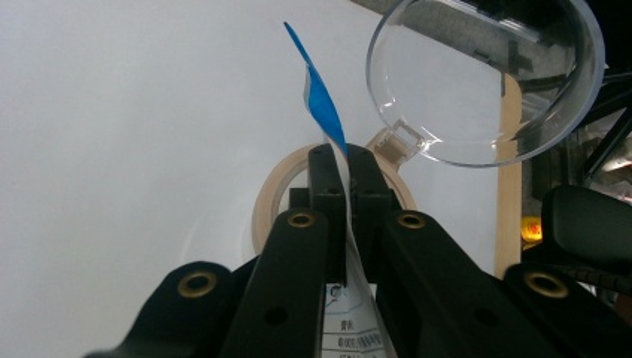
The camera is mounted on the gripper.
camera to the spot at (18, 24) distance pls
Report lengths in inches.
9.1 in.
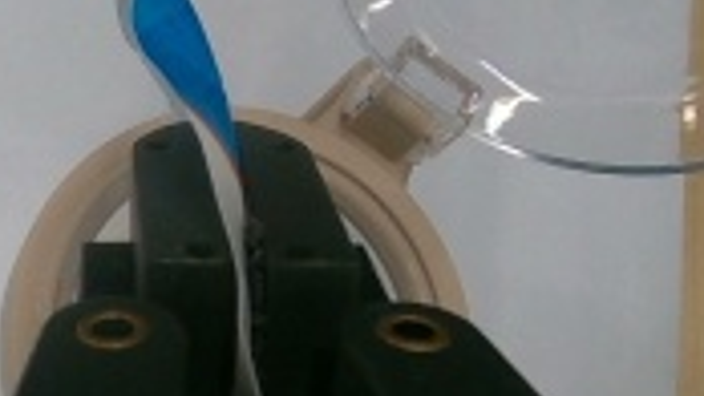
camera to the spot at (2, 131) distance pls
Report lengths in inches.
8.9 in.
